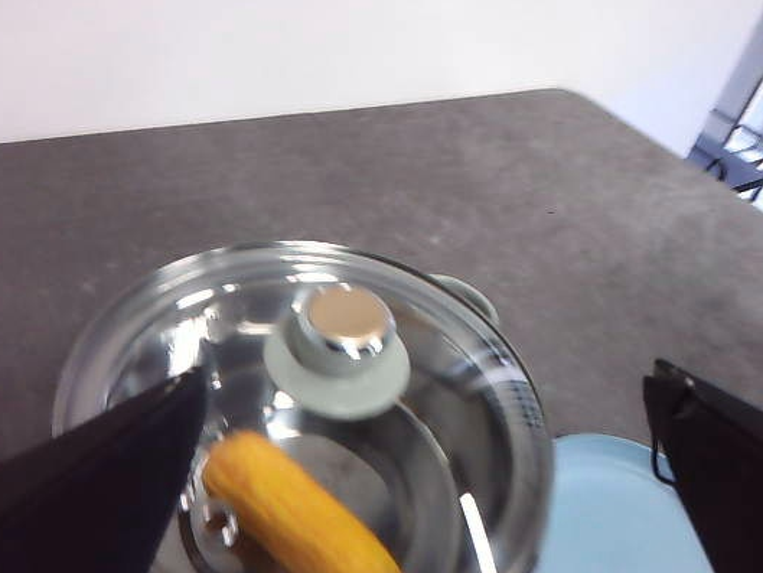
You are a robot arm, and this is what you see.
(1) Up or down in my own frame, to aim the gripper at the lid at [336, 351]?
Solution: down
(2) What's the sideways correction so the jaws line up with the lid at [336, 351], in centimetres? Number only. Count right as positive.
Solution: -4.1
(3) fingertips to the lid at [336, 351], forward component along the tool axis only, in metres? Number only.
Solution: 0.145
